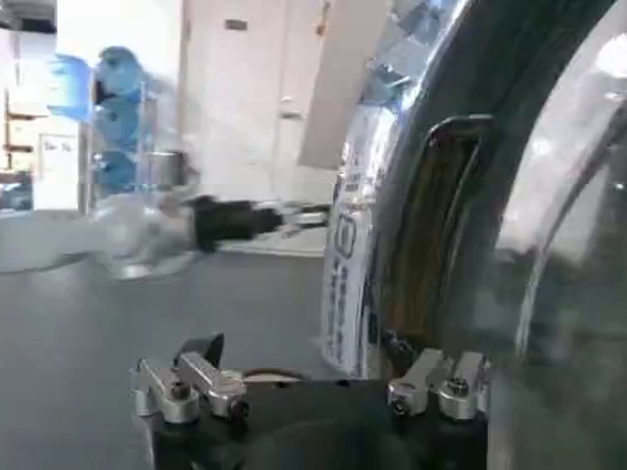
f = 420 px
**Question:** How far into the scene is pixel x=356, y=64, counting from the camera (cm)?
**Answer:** 128.6 cm

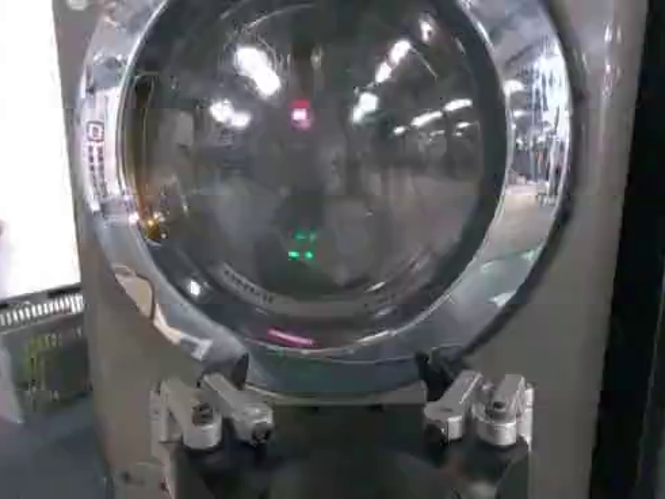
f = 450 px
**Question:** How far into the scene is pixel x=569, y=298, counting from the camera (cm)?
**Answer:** 55.2 cm

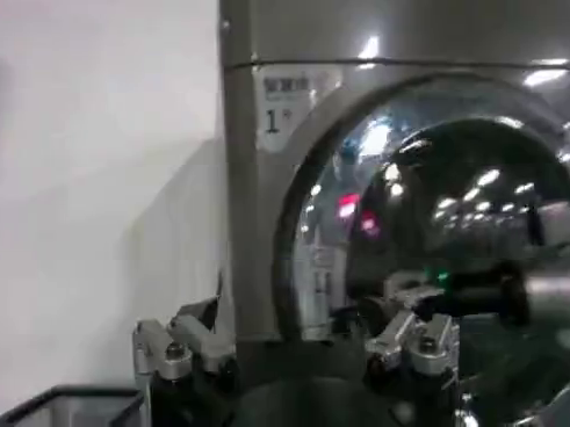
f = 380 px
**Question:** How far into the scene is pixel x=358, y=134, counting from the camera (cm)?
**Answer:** 54.7 cm

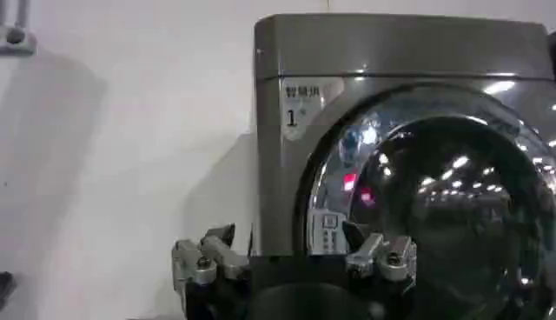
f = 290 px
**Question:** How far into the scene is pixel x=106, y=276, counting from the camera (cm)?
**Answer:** 111.4 cm

